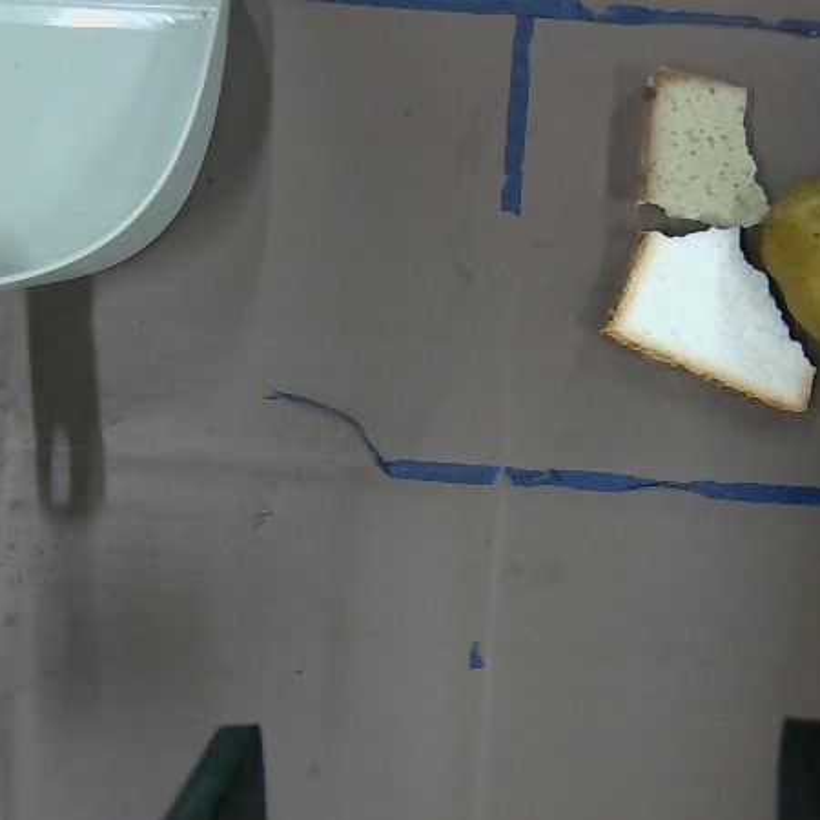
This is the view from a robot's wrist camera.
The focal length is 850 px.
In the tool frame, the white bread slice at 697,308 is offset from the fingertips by 10.7 cm to the right, 9.2 cm up and 27.3 cm forward.
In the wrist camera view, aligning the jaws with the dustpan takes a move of 22.2 cm to the left and 18.4 cm up.
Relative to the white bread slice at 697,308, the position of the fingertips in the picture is lower.
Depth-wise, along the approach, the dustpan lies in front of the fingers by 28.7 cm.
